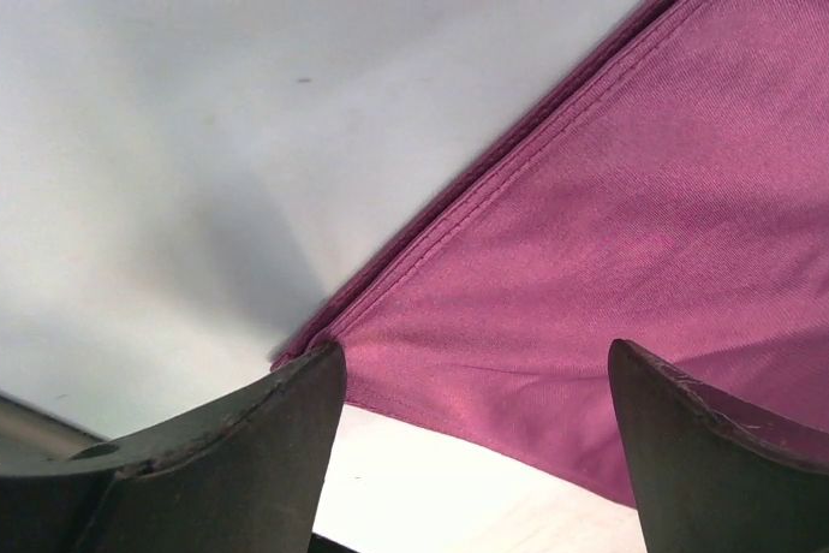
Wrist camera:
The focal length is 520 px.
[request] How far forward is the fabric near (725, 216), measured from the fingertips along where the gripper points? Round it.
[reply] around 4cm
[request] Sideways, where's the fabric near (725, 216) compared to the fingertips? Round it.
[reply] right: 8cm
